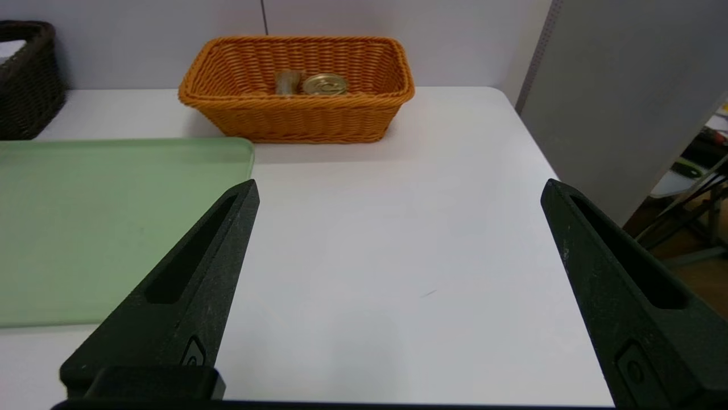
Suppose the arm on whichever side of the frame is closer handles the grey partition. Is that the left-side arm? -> No
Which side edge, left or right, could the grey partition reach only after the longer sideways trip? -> Left
